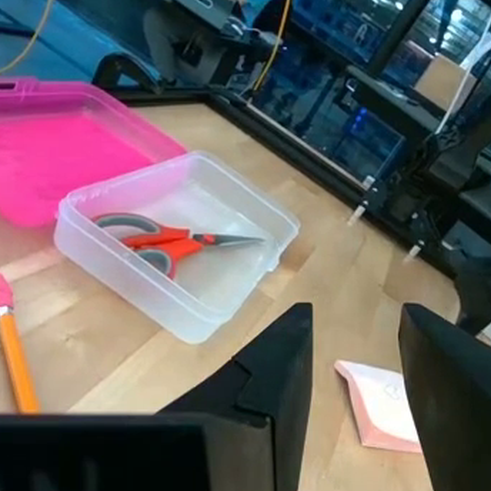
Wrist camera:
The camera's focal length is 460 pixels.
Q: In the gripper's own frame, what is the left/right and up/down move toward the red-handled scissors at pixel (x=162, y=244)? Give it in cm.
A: The in-plane displacement from the gripper axis to the red-handled scissors at pixel (x=162, y=244) amounts to 13.3 centimetres left and 6.8 centimetres down.
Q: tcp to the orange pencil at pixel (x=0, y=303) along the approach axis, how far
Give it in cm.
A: That'd be 13.7 centimetres.
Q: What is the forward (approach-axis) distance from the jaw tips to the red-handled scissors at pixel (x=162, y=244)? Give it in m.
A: Estimated 0.252 metres.
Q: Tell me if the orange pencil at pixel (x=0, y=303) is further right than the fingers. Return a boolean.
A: false
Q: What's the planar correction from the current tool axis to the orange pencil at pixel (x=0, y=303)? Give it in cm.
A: To line the gripper up with the orange pencil at pixel (x=0, y=303) in its own frame, it should move 18.8 centimetres left and 6.3 centimetres down.
